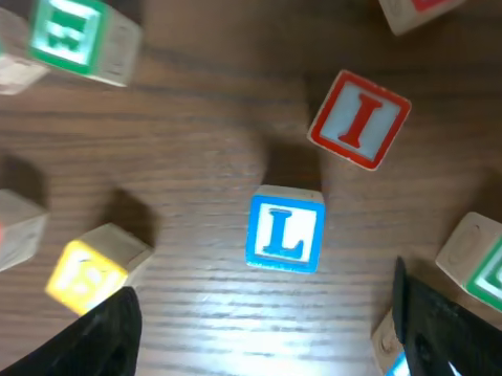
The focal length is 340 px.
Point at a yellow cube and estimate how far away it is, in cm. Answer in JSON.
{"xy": [103, 261], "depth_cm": 15.0}
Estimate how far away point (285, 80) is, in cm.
15.9
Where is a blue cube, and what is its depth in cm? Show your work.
Pixel: (287, 216)
Edge pixels: (248, 223), (322, 233)
Span in the image = sqrt((322 - 248)^2 + (233 - 223)^2) = 75 px
Real span: about 3.0 cm
Depth = focal length * real span / span in the image = 340 * 3.0 / 75 = 13.6 cm
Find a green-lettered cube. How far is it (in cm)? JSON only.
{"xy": [87, 38], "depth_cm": 13.7}
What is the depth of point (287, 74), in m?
0.16
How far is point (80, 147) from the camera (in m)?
0.18
